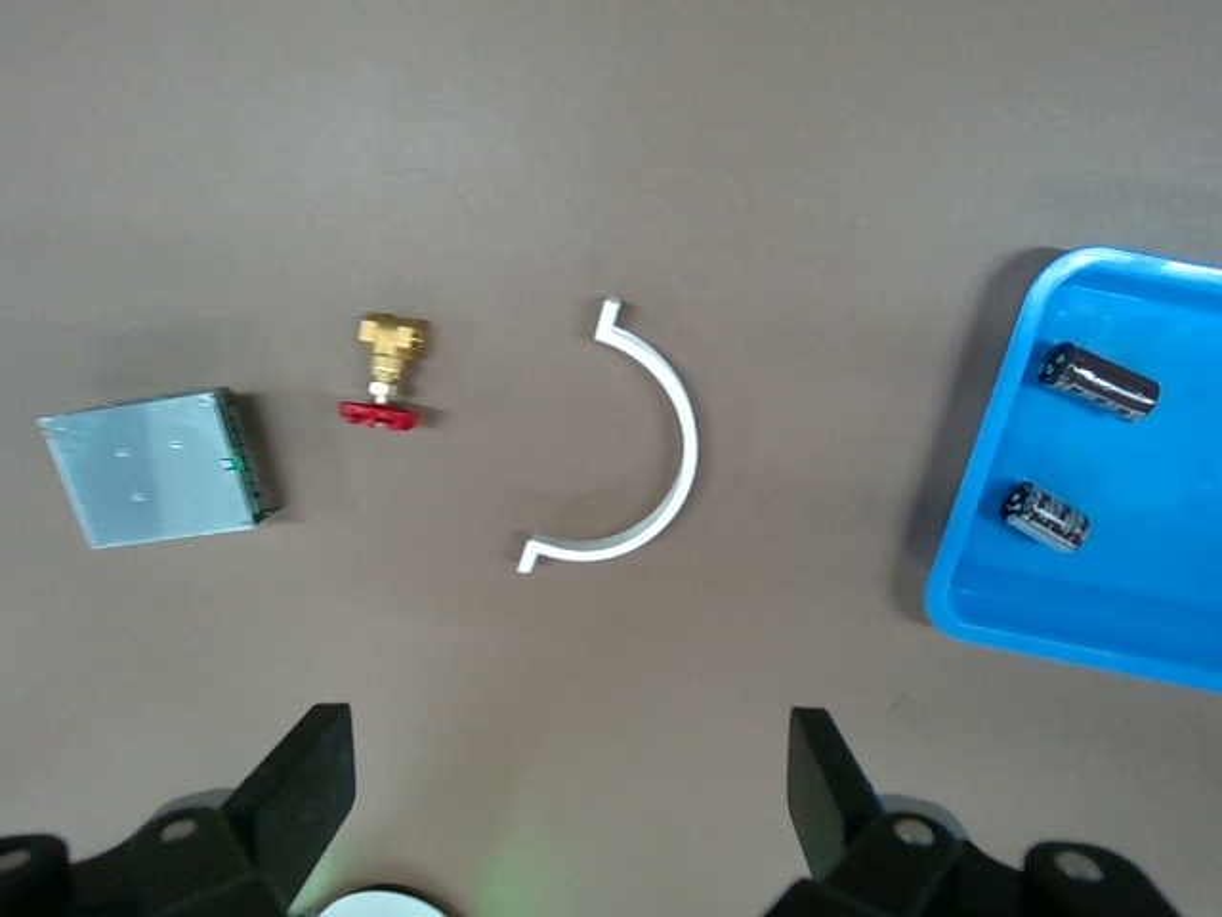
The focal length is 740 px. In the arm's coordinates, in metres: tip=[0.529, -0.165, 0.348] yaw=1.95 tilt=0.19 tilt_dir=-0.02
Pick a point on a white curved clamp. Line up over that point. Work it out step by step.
White curved clamp: at (562, 549)
Going straight down, the gripper lands at: (641, 419)
Error right in the picture ~ -0.055 m
Error up in the picture ~ -0.088 m
Picture right, in the arm's axes = (cos(yaw), sin(yaw)) = (cos(1.95), sin(1.95)) = (-0.370, 0.929)
Picture up, in the arm's axes = (-sin(yaw), cos(yaw)) = (-0.929, -0.370)
Move = error right * picture right + error up * picture up = -0.055 * (-0.370, 0.929) + (-0.088) * (-0.929, -0.370) = (0.102, -0.019) m
Target = tip + move = (0.529, -0.165) + (0.102, -0.019) = (0.631, -0.184) m
Length of the move = sqrt(0.102**2 + (-0.019)**2) = 0.104 m
Lined up before moving (within 0.02 m)? 0.104 >= 0.02, so no
